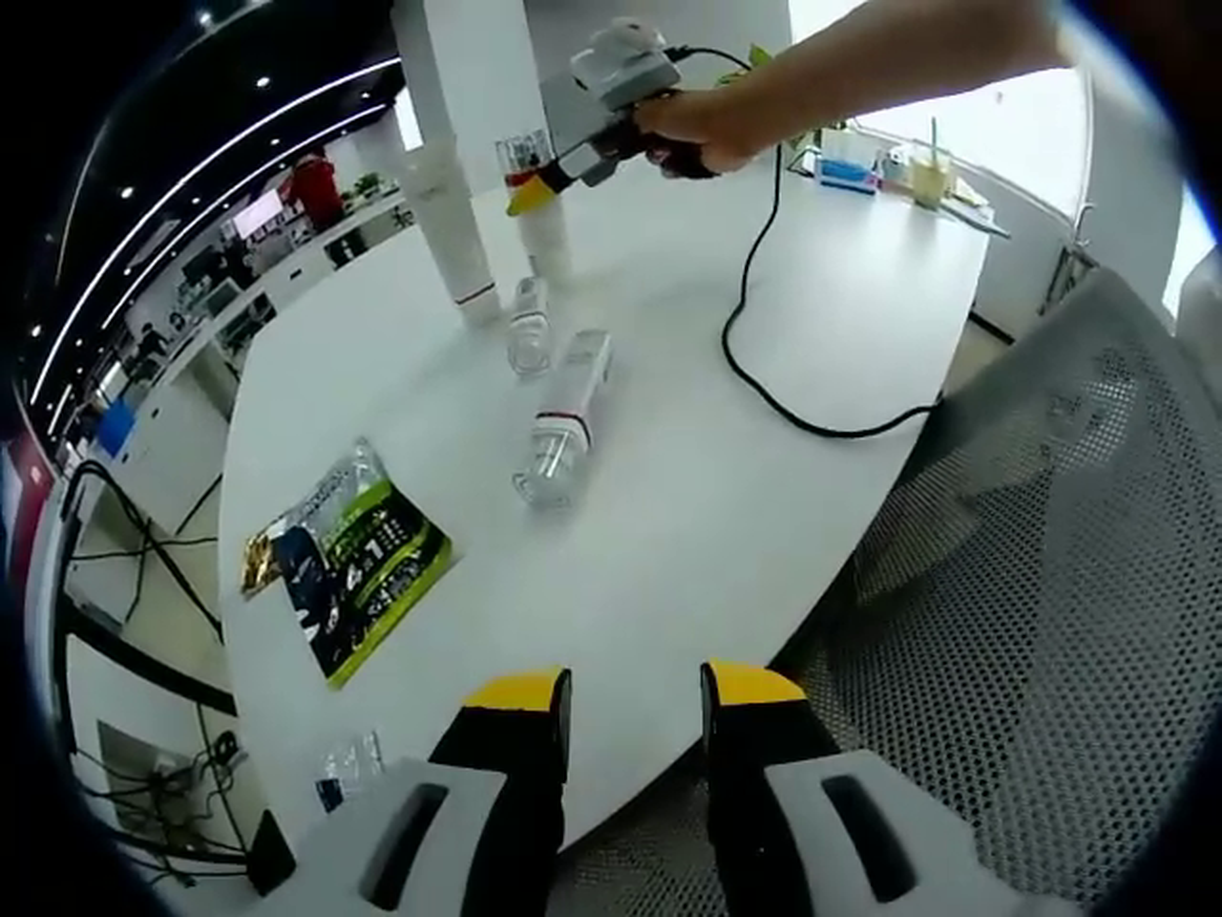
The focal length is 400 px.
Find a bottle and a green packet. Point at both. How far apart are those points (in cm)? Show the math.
Bottle: pixel (562, 440), depth ~ 20.1 cm
Green packet: pixel (358, 553), depth ~ 20.2 cm
Gap across the image ~ 14.5 cm
Depth gap = 20.2 - 20.1 = 0.1 cm
Straight-line distance = sqrt(gap across the image**2 + depth gap**2) = sqrt(14.5**2 + 0.1**2) = 14.5 cm
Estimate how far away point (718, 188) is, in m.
0.58
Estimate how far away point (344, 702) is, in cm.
15.1
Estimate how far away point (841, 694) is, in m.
0.14
